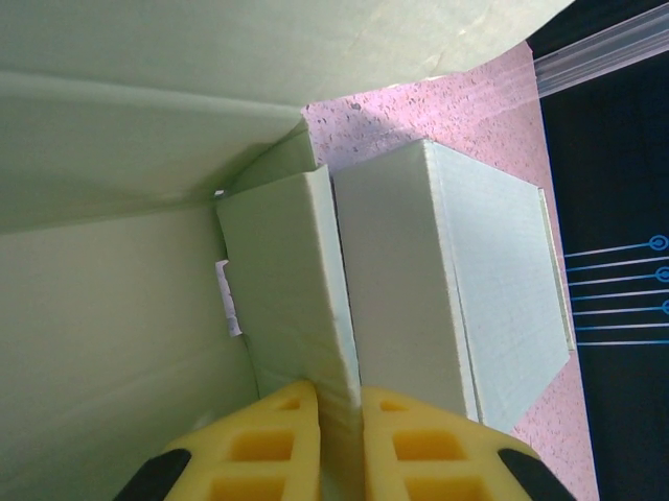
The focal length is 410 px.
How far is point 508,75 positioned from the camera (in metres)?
0.41

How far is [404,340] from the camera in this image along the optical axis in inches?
5.40

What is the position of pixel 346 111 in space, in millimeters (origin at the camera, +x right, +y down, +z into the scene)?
(4, -61, 173)

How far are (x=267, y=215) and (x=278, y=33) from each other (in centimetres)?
3.8

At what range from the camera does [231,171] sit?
0.09 m

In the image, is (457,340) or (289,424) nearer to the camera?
(289,424)

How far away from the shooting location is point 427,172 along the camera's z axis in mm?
129

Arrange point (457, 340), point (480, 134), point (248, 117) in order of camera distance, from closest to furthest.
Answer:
point (248, 117), point (457, 340), point (480, 134)

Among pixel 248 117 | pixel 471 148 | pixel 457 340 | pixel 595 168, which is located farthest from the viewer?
pixel 595 168

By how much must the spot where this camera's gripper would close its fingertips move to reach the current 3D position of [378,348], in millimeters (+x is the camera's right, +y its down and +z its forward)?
(14, -2, 52)

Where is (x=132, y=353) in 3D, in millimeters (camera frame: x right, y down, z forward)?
(-43, 21, 87)

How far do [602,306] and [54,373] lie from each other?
551 mm

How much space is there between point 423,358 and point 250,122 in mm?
93

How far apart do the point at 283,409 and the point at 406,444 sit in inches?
0.94

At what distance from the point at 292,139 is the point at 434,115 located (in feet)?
0.62

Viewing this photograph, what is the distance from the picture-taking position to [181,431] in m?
0.09

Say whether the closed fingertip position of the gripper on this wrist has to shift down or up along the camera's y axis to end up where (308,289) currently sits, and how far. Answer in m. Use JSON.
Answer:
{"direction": "up", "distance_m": 0.028}

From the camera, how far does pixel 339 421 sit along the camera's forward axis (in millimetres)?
81

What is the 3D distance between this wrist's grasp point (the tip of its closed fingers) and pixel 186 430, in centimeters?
3.7

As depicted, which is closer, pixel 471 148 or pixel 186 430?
pixel 186 430

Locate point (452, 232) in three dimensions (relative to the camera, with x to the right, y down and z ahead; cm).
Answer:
(3.8, -0.7, 13.4)

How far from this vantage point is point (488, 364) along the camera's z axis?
0.14 metres

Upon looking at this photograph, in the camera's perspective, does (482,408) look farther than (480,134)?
No

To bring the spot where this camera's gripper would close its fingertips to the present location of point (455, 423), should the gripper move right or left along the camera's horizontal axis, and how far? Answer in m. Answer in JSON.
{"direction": "right", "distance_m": 0.019}

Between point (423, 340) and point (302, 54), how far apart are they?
0.10 m

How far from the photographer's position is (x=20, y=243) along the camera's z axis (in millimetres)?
73

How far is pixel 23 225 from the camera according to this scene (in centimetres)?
7.4
